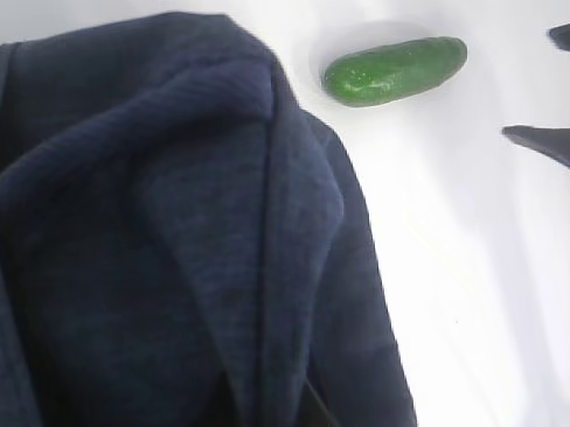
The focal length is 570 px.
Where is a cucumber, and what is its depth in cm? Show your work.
Pixel: (381, 75)
Edge pixels: (389, 45), (402, 97)
Size in the image = sqrt((402 - 389)**2 + (97 - 45)**2) = 54 px
Actual size ~ 4.5 cm
Depth = focal length * actual size / size in the image = 570 * 4.5 / 54 = 47.5 cm
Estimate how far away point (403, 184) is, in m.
0.530
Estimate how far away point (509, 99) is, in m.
0.633
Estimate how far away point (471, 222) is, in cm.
58.0
